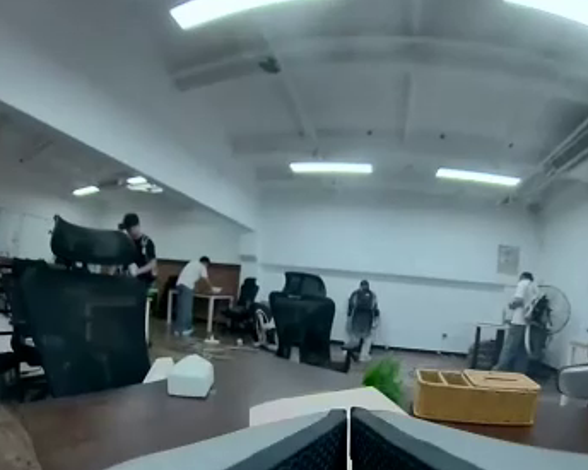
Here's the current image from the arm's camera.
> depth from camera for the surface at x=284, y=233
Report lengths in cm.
518.6 centimeters.
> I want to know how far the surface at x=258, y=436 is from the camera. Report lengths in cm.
7.5 centimeters.
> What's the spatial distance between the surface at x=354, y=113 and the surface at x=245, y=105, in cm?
151.3 centimeters.
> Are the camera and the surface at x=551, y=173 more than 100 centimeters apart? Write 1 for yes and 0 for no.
1
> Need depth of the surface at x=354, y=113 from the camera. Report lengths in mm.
3422 millimeters.
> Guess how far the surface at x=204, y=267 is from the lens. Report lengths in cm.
482.1 centimeters.
